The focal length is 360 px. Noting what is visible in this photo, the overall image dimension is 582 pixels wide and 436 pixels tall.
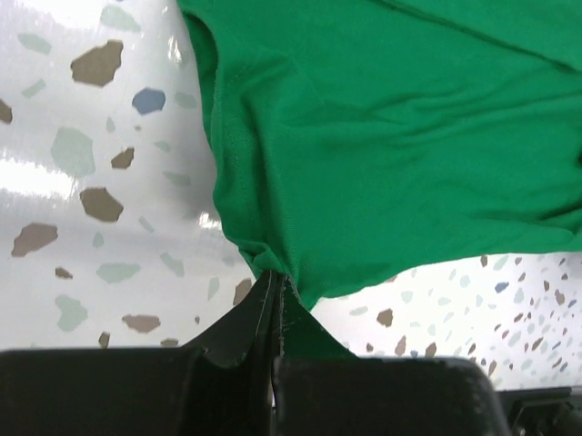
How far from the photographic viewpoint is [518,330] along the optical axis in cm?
38.4

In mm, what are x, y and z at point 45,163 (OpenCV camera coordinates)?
(-117, -27, 163)

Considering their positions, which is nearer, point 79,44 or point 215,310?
point 79,44

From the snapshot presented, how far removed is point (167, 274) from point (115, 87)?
10.2 cm

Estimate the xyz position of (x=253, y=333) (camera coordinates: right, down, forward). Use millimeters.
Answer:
(-10, 26, 83)

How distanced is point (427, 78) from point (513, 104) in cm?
9.0

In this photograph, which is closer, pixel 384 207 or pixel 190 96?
pixel 190 96

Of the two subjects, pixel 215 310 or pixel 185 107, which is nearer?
pixel 185 107

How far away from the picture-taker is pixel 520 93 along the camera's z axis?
0.27 m

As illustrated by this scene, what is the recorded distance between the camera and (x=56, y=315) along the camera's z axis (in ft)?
0.61

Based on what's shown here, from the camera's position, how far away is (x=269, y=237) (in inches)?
7.99

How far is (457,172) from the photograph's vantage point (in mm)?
268

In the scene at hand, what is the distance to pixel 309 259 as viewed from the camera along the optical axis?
0.23 m

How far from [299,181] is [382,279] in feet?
0.35

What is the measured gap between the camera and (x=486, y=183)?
11.20 inches

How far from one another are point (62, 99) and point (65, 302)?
0.10 metres

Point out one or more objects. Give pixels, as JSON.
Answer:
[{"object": "pinched cloth", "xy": [273, 263]}]

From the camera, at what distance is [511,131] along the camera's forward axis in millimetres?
280
